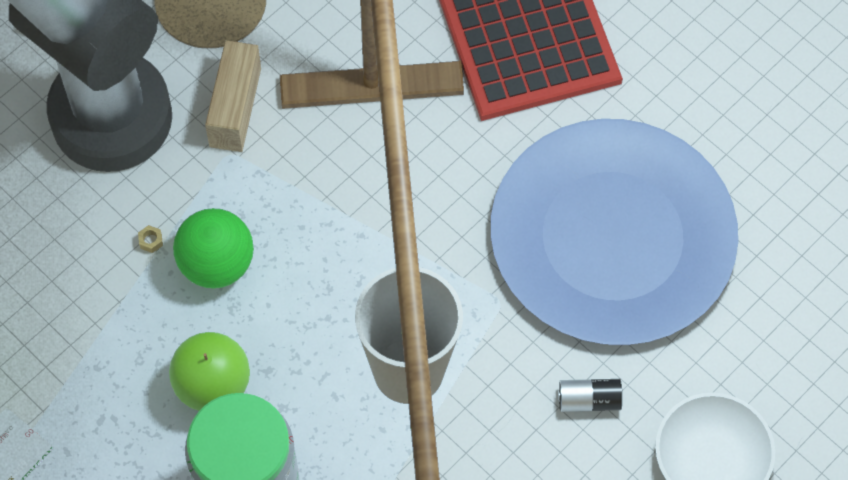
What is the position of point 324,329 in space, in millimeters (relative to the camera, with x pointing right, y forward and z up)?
(-83, 1715, -75)

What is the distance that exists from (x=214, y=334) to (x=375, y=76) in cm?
27.8

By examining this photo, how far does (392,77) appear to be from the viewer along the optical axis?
1316 millimetres

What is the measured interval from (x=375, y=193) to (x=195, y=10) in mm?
241

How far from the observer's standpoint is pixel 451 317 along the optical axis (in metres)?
1.349

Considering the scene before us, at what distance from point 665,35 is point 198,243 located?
0.467m

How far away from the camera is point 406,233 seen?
1.272 meters

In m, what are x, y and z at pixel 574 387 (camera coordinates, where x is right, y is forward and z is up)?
(0.122, 1.669, -0.120)

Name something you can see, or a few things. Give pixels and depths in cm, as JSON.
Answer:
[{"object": "battery", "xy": [590, 395], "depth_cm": 166.7}, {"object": "plate", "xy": [614, 231], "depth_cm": 174.9}]

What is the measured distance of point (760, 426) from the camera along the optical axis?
5.447 ft

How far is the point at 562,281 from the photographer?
5.673 feet

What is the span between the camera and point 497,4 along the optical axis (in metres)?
1.827

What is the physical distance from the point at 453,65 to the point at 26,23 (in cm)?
38.8

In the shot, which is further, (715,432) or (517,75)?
(517,75)

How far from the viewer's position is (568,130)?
5.818ft

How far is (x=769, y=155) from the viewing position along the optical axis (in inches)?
70.23
